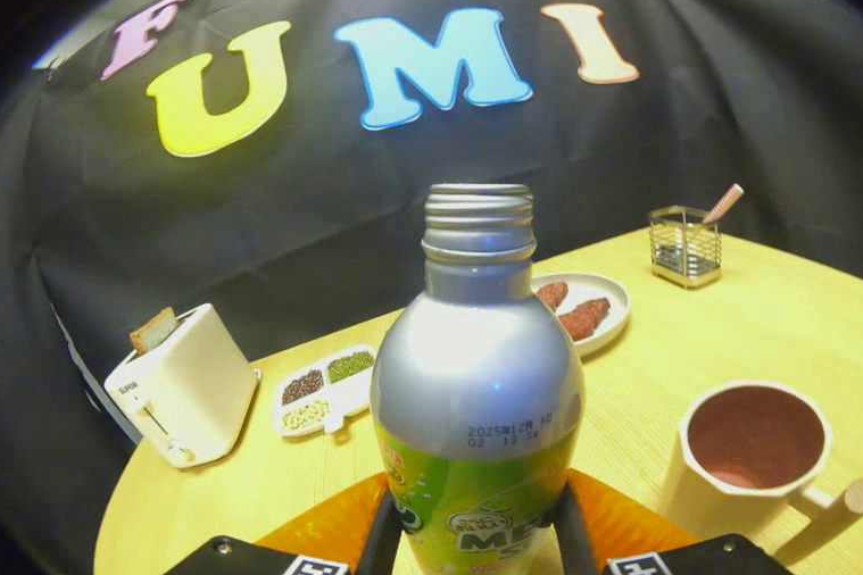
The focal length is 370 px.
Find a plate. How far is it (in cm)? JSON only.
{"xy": [617, 316], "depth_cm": 42.5}
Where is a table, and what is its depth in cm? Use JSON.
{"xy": [798, 325], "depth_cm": 33.1}
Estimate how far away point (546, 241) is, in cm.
72.5
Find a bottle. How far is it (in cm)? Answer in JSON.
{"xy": [478, 392], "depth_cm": 8.2}
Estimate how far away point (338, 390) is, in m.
0.440
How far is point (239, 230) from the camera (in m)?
0.532
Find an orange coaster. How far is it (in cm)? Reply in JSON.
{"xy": [623, 524], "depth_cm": 9.3}
